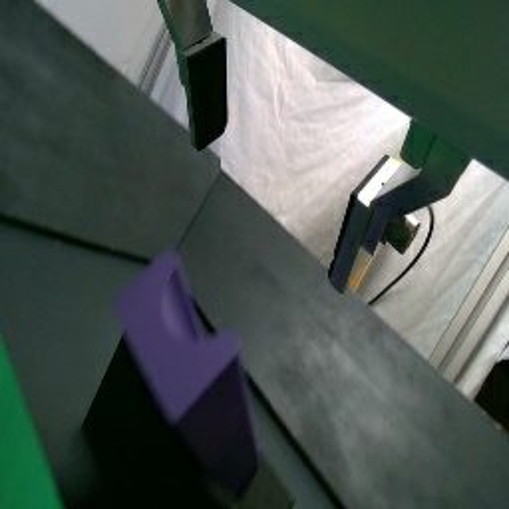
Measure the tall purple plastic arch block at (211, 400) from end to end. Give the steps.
Physical size ≈ 15.2 cm
Edge pixels: (143, 270), (251, 476)
Size in the image = √((251 - 143)² + (476 - 270)²) = 233 px
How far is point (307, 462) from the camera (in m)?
0.355
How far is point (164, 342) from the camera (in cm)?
13.5
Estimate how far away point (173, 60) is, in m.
0.947
